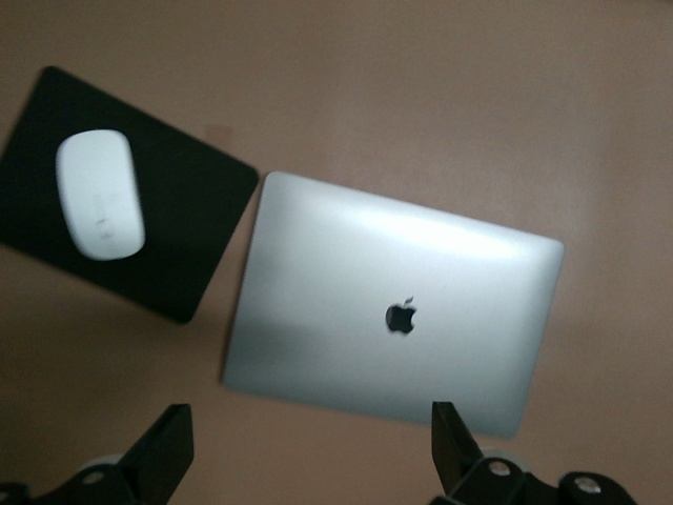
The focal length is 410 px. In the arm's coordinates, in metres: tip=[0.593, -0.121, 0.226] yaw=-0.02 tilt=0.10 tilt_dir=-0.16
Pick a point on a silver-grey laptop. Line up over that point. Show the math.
Silver-grey laptop: pixel (386, 307)
Where the gripper would land: (306, 299)
Error right in the picture ≈ 0.077 m
Error up in the picture ≈ -0.010 m
Picture right, in the arm's axes = (cos(yaw), sin(yaw)) = (cos(-0.02), sin(-0.02)) = (1.000, -0.020)
Picture up, in the arm's axes = (-sin(yaw), cos(yaw)) = (0.020, 1.000)
Move = error right × picture right + error up × picture up = 0.077 × (1.000, -0.020) + (-0.010) × (0.020, 1.000) = (0.077, -0.012) m
Goal = tip + move = (0.593, -0.121) + (0.077, -0.012) = (0.670, -0.133) m
Distance to move = √(0.077² + (-0.012)²) = 0.078 m
Lined up to begin with (within 0.02 m)? 0.078 ≥ 0.02, so no
